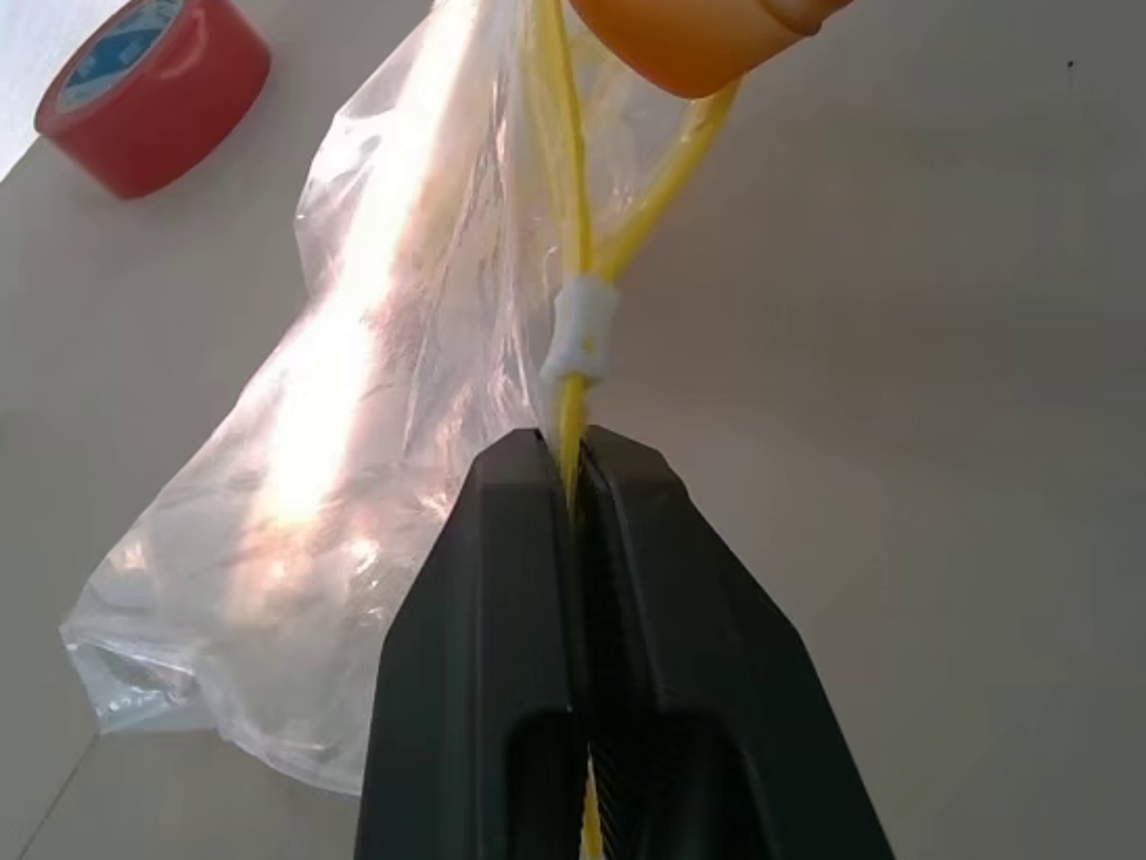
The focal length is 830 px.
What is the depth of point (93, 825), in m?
0.20
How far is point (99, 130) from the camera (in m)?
0.39
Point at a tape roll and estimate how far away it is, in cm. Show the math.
Location: (170, 74)
Edge pixels: (80, 164), (236, 8)
Size in pixels = sqrt((236 - 80)^2 + (164 - 8)^2) = 221 px
Actual size ≈ 11.0 cm
Depth = focal length * actual size / size in pixels = 830 * 11.0 / 221 = 41.3 cm
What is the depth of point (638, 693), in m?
0.06
